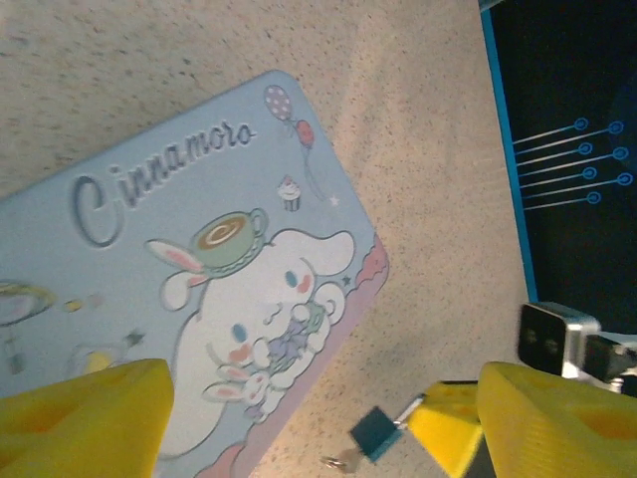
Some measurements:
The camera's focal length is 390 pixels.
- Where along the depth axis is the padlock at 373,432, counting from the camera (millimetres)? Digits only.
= 223
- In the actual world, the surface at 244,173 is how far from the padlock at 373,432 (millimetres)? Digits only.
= 165
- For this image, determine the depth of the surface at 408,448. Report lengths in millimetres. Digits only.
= 338
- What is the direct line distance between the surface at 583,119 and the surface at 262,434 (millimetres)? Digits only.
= 636
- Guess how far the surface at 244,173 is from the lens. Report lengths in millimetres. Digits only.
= 165
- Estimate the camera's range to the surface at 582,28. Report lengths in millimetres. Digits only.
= 558
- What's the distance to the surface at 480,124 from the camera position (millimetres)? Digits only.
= 533
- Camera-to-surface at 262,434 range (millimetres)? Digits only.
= 156
